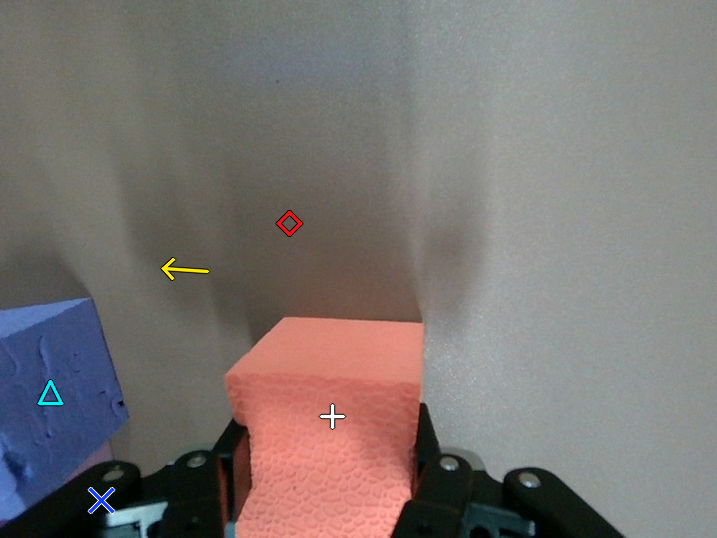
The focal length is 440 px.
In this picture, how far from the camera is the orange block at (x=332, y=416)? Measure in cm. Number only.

13.0

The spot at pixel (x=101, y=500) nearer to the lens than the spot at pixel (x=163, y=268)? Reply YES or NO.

YES

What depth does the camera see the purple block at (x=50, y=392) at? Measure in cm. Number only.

16.4

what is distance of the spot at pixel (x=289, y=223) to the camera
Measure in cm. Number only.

17.6

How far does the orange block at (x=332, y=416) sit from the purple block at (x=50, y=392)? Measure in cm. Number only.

11.5

